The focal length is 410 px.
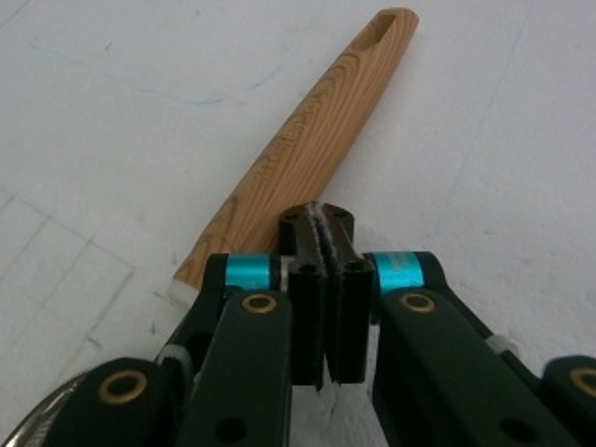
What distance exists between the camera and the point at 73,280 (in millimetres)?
122

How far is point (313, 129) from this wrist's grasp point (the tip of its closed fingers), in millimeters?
32

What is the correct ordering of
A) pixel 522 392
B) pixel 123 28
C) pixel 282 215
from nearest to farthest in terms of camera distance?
1. pixel 522 392
2. pixel 282 215
3. pixel 123 28

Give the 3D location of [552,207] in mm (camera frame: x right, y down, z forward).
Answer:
(72, -5, 119)

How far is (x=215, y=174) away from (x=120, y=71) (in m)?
0.066

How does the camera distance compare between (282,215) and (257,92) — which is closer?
(282,215)

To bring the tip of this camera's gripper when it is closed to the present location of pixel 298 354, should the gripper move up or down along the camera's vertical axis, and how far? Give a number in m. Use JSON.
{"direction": "down", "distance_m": 0.019}

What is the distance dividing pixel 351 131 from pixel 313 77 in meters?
0.038

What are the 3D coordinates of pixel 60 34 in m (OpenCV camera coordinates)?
(-0.104, -0.083, 0.169)

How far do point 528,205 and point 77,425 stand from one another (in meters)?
0.121

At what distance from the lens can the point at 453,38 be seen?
14.8 centimetres

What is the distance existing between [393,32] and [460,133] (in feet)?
0.129

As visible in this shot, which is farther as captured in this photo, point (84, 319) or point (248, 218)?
point (84, 319)

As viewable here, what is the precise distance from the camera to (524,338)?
106 millimetres

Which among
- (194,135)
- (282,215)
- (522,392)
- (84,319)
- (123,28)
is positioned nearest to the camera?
(522,392)

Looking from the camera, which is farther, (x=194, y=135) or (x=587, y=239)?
(x=194, y=135)

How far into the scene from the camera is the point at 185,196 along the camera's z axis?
0.131 metres

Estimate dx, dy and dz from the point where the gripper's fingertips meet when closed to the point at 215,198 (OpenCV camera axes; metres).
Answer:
(-0.028, -0.014, 0.016)

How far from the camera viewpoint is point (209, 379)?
0.051 m

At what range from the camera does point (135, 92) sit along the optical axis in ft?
0.497

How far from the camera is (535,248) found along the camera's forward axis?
0.115 m

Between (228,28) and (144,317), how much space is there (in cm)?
11.7

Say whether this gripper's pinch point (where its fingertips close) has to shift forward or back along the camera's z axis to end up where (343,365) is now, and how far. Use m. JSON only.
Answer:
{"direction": "back", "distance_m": 0.036}

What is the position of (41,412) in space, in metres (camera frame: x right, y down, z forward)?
(-0.071, 0.052, 0.106)

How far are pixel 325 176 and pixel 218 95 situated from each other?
6.7cm

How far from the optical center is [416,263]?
80mm

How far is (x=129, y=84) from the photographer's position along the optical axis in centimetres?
15.3
